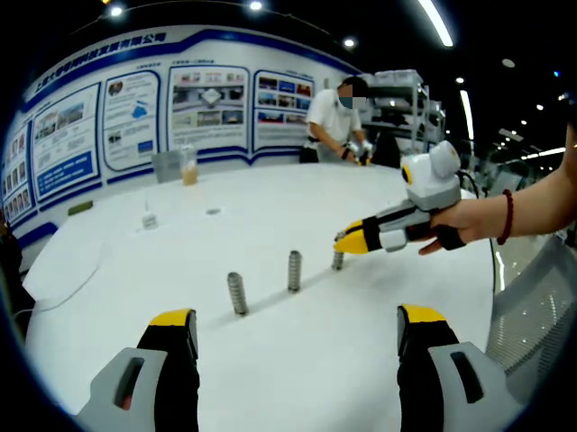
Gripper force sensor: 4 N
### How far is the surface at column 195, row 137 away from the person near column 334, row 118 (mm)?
1449

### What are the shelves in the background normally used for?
They are normally used for storing and holding items.

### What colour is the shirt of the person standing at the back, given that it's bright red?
The shirt isn't red; it's white.

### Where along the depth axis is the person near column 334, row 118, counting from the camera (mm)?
1356

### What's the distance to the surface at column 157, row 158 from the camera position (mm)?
1148

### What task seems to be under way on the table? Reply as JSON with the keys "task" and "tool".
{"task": "standing metal springs in a row on the table", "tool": "hand-held gripper with yellow tips"}

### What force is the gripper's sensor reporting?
The gripper's force sensor reports 4 N.

